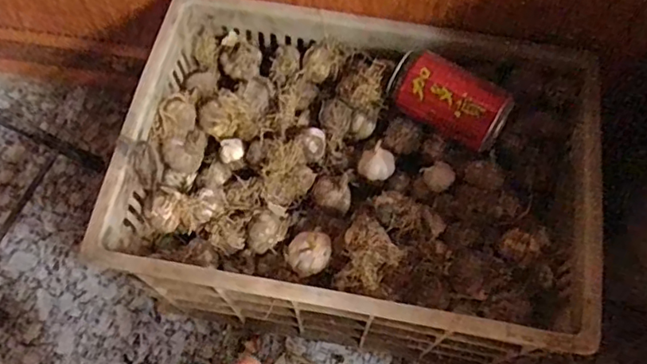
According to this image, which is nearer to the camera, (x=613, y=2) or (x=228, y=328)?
(x=613, y=2)

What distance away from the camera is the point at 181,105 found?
23.44 inches

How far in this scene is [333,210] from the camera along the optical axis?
1.912 ft

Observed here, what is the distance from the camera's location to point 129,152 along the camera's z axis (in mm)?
533

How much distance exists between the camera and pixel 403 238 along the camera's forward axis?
0.547 m

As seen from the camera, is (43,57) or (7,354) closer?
(7,354)

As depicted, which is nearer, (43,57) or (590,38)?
(590,38)

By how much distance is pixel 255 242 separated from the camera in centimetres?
54.6

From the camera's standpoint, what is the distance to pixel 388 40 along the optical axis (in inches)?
23.86

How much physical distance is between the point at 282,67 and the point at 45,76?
0.423 metres

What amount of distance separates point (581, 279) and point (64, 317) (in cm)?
58.3

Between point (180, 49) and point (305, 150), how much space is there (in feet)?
0.580

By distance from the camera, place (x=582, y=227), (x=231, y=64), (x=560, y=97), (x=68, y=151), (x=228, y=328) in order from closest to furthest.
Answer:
(x=582, y=227) → (x=560, y=97) → (x=231, y=64) → (x=228, y=328) → (x=68, y=151)

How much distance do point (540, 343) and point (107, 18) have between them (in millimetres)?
577

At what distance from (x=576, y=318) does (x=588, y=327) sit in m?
0.016

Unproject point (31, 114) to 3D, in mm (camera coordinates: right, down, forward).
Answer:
(-411, -95, 812)

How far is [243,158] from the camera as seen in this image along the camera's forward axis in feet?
1.973

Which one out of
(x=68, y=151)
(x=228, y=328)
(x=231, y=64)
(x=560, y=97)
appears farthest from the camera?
(x=68, y=151)

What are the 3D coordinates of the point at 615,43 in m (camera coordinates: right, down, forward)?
(0.274, -0.130, 0.531)

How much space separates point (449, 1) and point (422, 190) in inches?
7.48

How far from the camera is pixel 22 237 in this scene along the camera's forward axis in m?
0.736

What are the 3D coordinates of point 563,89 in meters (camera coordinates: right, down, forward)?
(0.239, -0.092, 0.563)

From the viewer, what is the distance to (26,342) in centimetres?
68.5
